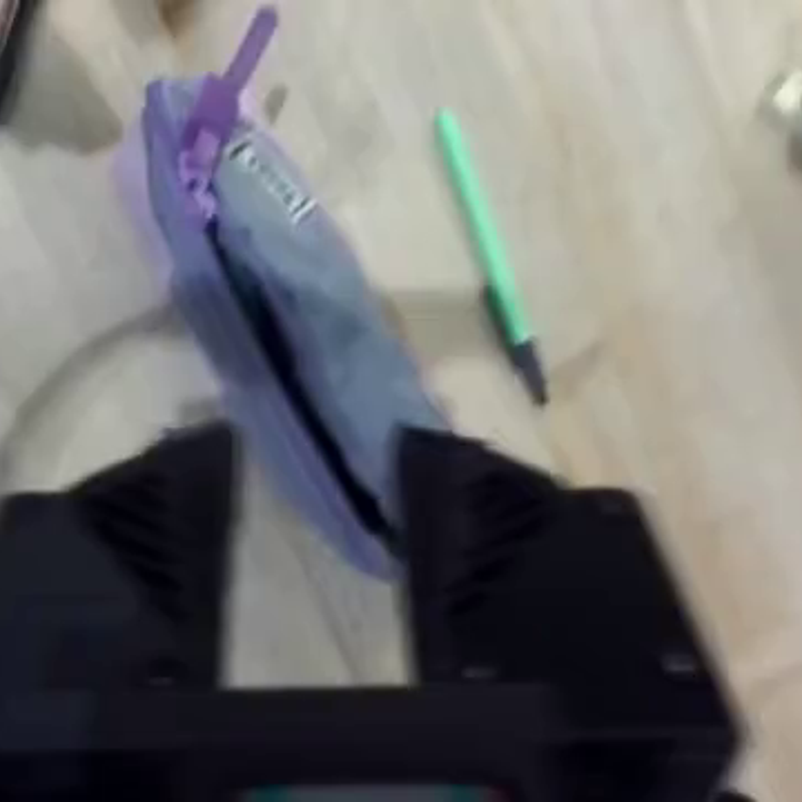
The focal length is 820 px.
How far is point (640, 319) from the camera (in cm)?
40.1
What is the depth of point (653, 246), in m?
0.397
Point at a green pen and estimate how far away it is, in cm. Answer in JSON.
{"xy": [502, 286], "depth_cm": 38.6}
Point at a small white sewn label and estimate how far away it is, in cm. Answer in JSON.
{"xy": [243, 157], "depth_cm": 31.0}
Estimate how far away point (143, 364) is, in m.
0.382
